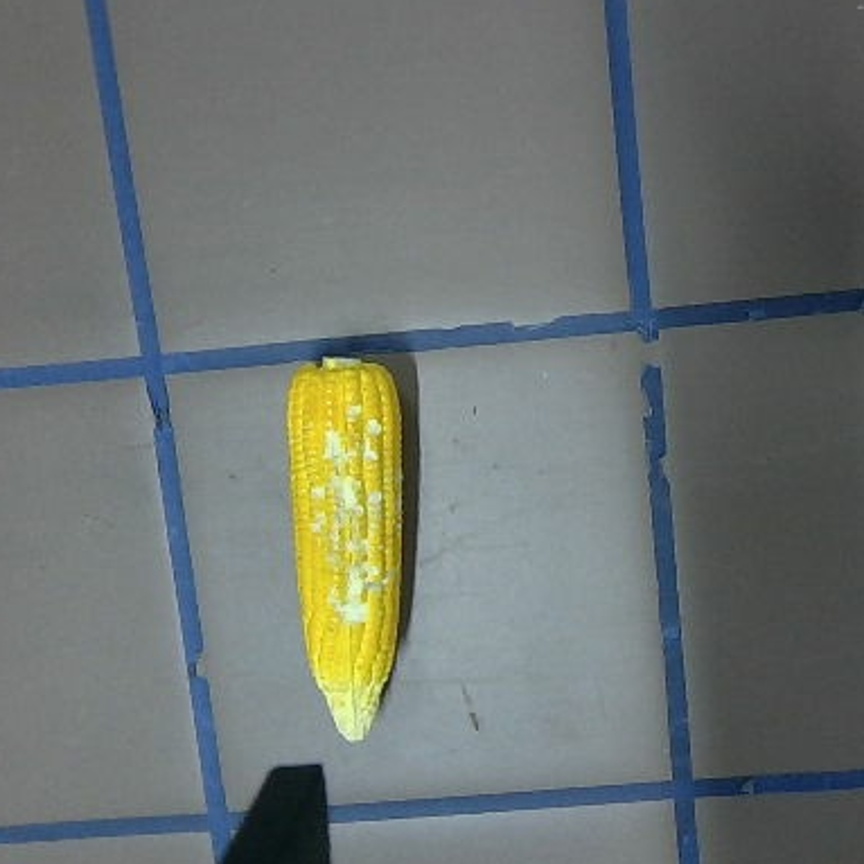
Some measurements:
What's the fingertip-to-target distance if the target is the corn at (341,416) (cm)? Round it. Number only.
32
